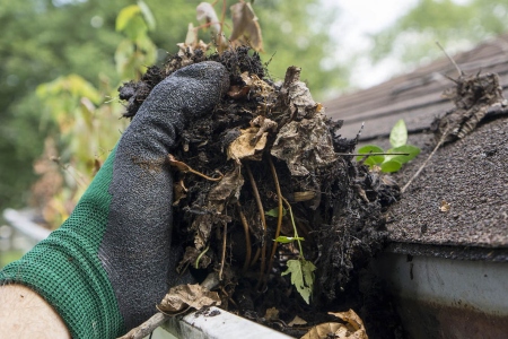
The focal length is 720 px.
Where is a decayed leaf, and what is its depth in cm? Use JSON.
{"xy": [217, 206], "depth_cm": 46.1}
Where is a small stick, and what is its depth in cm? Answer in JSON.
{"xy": [278, 220], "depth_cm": 46.6}
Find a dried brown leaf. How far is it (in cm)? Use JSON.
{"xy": [305, 146], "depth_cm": 46.3}
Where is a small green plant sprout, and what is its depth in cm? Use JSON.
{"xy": [299, 263], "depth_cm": 46.9}
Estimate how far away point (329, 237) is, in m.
0.460
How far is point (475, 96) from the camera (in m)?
0.581
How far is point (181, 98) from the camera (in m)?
0.479
